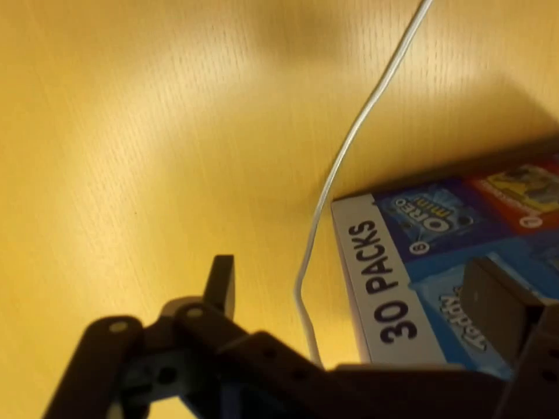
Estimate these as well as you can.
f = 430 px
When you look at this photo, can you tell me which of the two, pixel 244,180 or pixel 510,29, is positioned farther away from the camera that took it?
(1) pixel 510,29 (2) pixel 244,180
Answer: (2) pixel 244,180
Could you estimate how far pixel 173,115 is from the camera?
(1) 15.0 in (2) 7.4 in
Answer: (1) 15.0 in
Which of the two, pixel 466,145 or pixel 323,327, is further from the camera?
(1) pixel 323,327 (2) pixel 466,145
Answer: (1) pixel 323,327
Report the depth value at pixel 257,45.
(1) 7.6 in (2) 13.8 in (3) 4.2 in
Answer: (2) 13.8 in
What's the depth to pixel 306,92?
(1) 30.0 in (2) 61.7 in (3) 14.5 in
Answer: (3) 14.5 in
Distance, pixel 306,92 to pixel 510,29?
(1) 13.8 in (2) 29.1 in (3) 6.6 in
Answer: (3) 6.6 in
